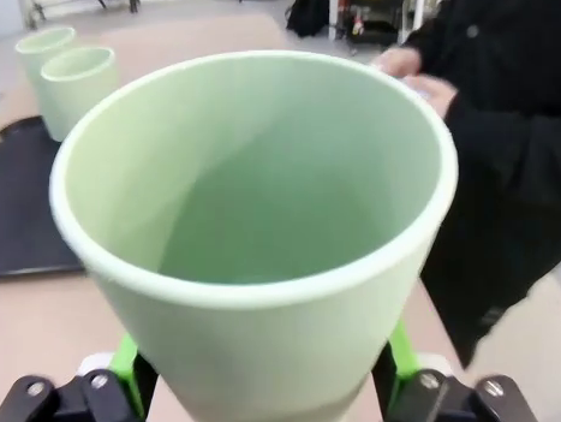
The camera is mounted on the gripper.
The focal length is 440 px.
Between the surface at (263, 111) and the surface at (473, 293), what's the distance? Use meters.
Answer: 0.617 meters.
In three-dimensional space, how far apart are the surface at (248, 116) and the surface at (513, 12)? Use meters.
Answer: 0.459 meters.
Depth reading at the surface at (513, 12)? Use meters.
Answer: 0.418 meters.
